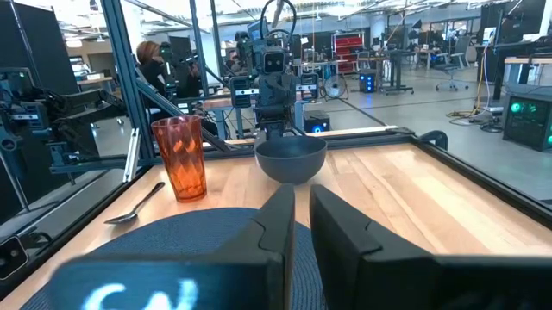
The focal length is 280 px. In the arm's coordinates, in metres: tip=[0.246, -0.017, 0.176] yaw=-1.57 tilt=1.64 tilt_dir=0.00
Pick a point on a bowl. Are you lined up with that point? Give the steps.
Bowl: at (296, 159)
Going straight down, the gripper lands: below the picture
Offset right in the picture ≈ 0.019 m
Offset up in the picture ≈ 0.398 m
Picture right, in the arm's axes = (cos(yaw), sin(yaw)) = (cos(-1.57), sin(-1.57)) = (0.001, -1.000)
Picture up, in the arm's axes = (-sin(yaw), cos(yaw)) = (1.000, 0.001)
Move = offset right × picture right + offset up × picture up = 0.019 × (0.001, -1.000) + 0.398 × (1.000, 0.001) = (0.398, -0.019) m
Target = tip + move = (0.246, -0.017) + (0.398, -0.019) = (0.644, -0.036) m
Length of the move = √(0.398² + (-0.019)²) = 0.398 m
Lined up (within 0.02 m)? 0.398 ≥ 0.02, so no
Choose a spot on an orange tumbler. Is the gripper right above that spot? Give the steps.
Orange tumbler: at (177, 130)
Going straight down, the gripper lands: below the picture
Offset right in the picture ≈ -0.193 m
Offset up in the picture ≈ 0.401 m
Picture right, in the arm's axes = (cos(yaw), sin(yaw)) = (cos(-1.57), sin(-1.57)) = (0.001, -1.000)
Picture up, in the arm's axes = (-sin(yaw), cos(yaw)) = (1.000, 0.001)
Move = offset right × picture right + offset up × picture up = -0.193 × (0.001, -1.000) + 0.401 × (1.000, 0.001) = (0.401, 0.193) m
Target = tip + move = (0.246, -0.017) + (0.401, 0.193) = (0.647, 0.176) m
Length of the move = √(0.401² + 0.193²) = 0.445 m
Lined up (within 0.02 m)? 0.445 ≥ 0.02, so no
